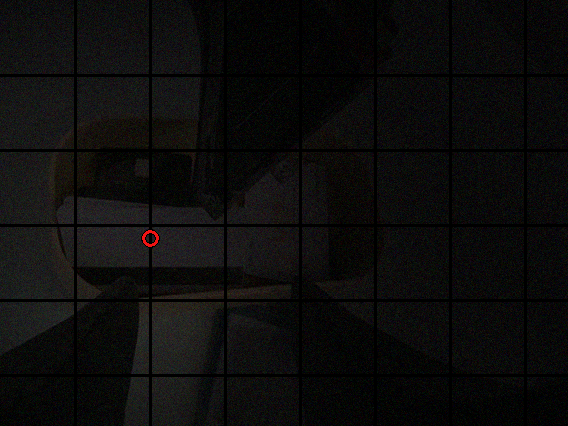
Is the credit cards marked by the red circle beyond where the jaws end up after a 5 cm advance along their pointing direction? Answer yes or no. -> Yes
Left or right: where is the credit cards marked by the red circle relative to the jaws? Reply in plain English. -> Looks like left.
